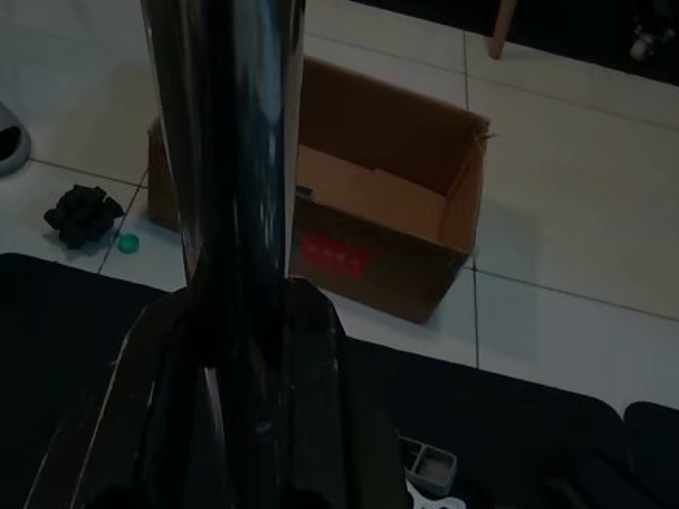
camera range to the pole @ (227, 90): 7.0 cm
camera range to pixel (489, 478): 75.4 cm
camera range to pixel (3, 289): 74.9 cm
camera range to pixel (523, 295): 94.8 cm
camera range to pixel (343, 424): 7.1 cm
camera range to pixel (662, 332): 96.9 cm
